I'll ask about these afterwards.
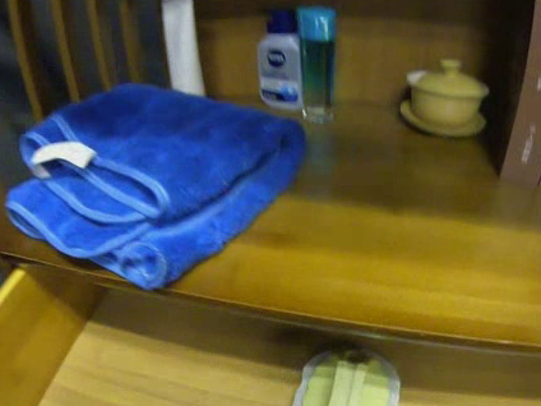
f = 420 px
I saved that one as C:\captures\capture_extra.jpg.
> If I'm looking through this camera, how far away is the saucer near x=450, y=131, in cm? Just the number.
37.7
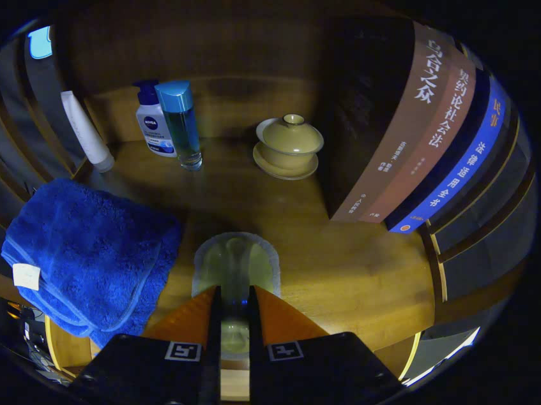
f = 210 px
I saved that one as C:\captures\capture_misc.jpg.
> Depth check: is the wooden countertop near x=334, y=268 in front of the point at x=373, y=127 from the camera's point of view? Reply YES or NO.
NO
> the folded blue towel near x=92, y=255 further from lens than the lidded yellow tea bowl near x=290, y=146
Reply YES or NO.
NO
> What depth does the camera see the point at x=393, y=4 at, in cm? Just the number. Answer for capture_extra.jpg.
39.7
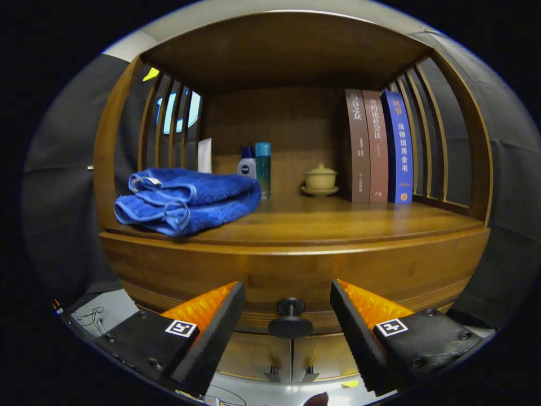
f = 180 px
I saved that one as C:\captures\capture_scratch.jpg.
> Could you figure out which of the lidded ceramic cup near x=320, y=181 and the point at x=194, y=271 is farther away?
lidded ceramic cup near x=320, y=181
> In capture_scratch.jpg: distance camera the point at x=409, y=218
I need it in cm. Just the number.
19.1
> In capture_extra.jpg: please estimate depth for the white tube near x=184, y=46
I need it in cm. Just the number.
42.3
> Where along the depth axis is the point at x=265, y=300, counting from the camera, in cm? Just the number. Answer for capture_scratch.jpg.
14.6
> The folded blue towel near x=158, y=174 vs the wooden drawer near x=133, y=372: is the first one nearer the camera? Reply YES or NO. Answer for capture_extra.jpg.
YES
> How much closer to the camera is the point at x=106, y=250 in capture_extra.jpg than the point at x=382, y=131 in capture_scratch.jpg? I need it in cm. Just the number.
4.6
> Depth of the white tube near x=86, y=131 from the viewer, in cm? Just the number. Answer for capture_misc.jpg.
18.1
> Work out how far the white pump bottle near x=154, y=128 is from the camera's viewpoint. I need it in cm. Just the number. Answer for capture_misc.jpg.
22.7
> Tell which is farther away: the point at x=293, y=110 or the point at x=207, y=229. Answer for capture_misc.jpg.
point at x=293, y=110
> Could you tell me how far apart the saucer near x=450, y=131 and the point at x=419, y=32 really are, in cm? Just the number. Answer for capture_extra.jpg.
14.2
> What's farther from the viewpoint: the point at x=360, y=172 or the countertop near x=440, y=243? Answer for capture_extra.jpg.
point at x=360, y=172
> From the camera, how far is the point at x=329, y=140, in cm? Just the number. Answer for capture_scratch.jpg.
45.2
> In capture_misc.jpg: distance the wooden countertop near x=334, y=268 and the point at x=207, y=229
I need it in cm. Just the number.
14.5
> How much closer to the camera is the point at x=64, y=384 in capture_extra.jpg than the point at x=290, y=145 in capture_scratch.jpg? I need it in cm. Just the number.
17.2
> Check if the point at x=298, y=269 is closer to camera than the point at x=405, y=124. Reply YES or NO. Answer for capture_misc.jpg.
NO
